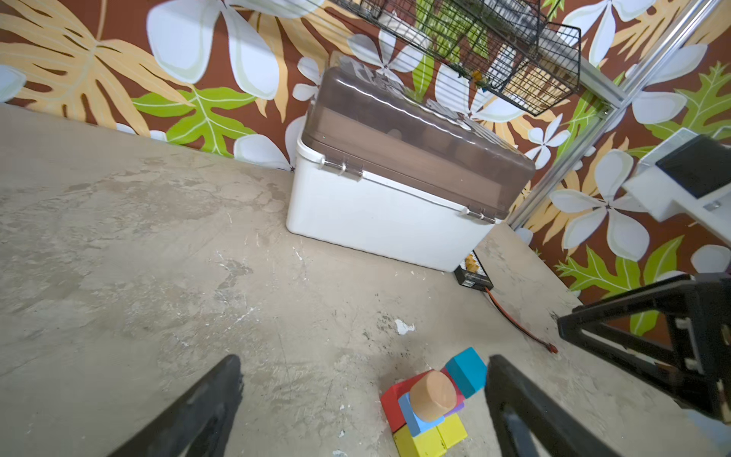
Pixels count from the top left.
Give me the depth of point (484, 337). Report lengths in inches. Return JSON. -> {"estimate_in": 15.5}
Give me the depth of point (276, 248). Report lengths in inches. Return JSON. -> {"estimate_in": 14.1}
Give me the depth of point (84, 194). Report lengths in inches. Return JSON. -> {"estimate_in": 11.8}
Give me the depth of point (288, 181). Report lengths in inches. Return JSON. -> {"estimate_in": 19.4}
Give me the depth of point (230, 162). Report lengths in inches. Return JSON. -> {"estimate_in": 18.3}
